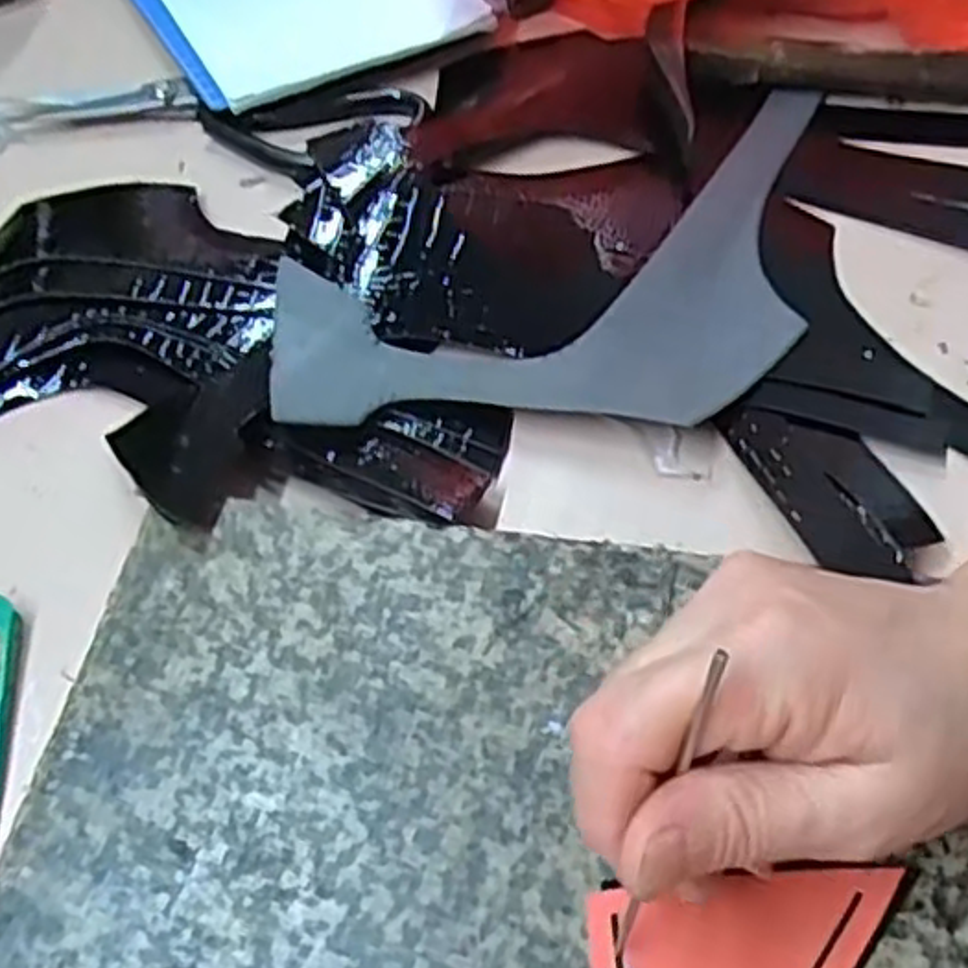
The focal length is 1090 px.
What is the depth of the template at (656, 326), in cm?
42.0
